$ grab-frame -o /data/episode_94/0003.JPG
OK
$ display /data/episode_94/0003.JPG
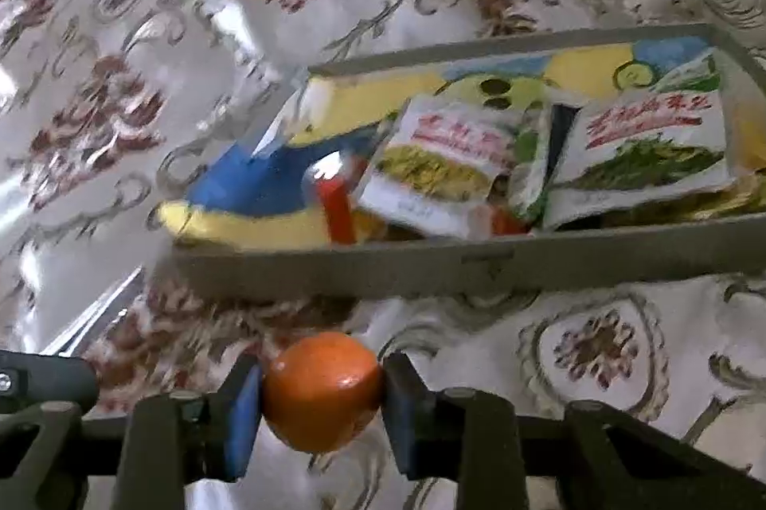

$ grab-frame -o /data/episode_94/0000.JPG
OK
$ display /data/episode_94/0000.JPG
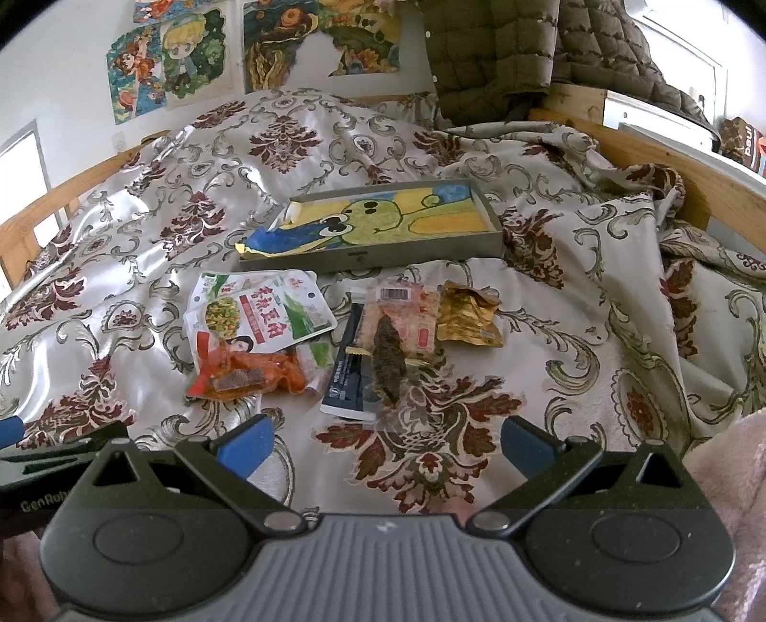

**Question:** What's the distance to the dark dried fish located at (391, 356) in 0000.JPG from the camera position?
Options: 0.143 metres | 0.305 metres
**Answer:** 0.305 metres

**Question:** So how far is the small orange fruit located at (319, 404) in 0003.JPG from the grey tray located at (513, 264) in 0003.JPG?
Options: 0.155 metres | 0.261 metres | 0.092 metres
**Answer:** 0.155 metres

